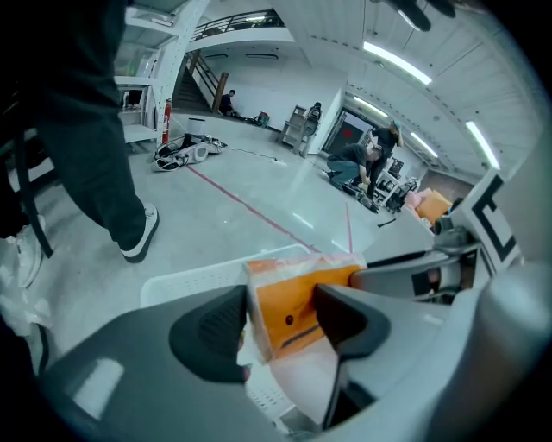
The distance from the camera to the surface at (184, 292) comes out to 196mm.
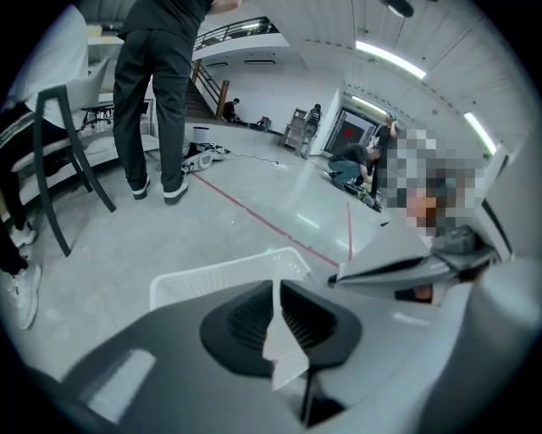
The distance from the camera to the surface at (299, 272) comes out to 330mm.
